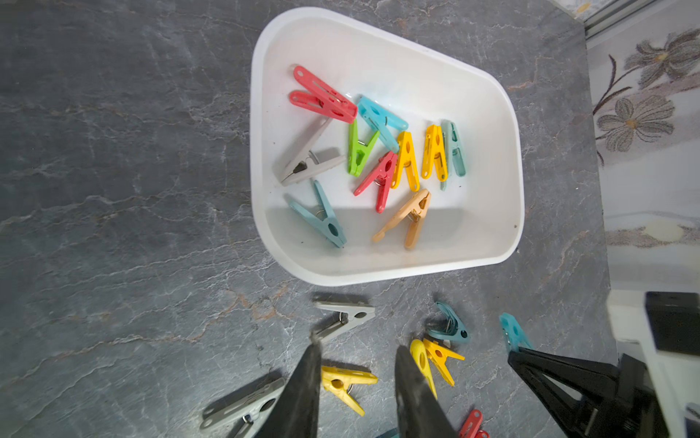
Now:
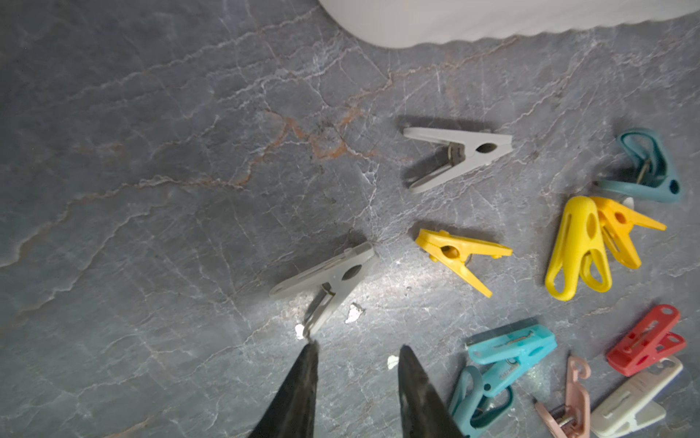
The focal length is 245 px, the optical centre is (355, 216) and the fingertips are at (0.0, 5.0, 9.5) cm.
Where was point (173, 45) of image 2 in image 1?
[172, 250]
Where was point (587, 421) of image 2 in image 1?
out of view
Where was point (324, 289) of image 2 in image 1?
[245, 419]
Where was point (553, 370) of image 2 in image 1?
out of view
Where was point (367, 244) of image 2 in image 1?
[281, 380]
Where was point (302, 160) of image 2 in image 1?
[244, 320]
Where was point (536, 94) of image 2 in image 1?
[391, 279]
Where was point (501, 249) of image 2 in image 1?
[371, 379]
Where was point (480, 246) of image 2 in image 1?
[357, 377]
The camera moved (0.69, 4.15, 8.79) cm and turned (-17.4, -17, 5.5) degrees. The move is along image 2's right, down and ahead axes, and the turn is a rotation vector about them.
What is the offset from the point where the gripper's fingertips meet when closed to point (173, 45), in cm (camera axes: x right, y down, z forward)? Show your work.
Same point in image 1: (172, 250)
Lens distortion: small, but non-square pixels can throw off triangulation
Estimated depth ~ 10.0 cm
Right of the camera ~ -7.5 cm
Down from the camera ~ -6.6 cm
Offset = (right, down, depth) - fingertips = (-7.5, -6.6, 10.0) - (0.0, 5.0, 9.5) = (-7.5, -11.6, 0.5) cm
Would the fingertips close on that exact spot? no
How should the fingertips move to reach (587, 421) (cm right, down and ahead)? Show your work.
Same point in image 1: out of view, so can't triangulate
Estimated depth ~ 16.9 cm
Right of the camera ~ 16.1 cm
Down from the camera ~ 13.3 cm
Offset = (right, down, depth) - fingertips = (16.1, 13.3, 16.9) - (0.0, 5.0, 9.5) = (16.1, 8.3, 7.4) cm
Would the fingertips close on that exact spot? no
